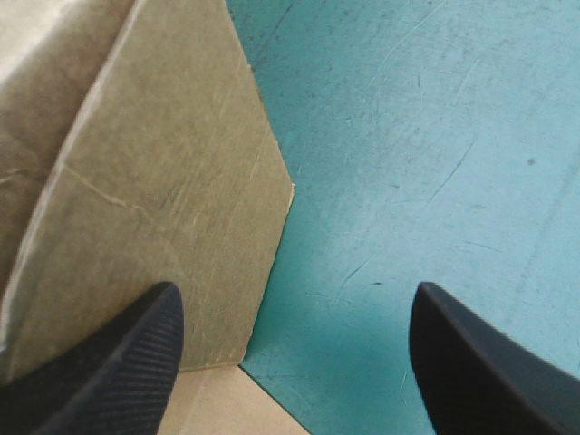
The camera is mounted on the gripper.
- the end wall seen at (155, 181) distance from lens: 4.3 inches
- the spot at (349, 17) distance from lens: 11.3 inches
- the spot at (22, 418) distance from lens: 2.4 inches
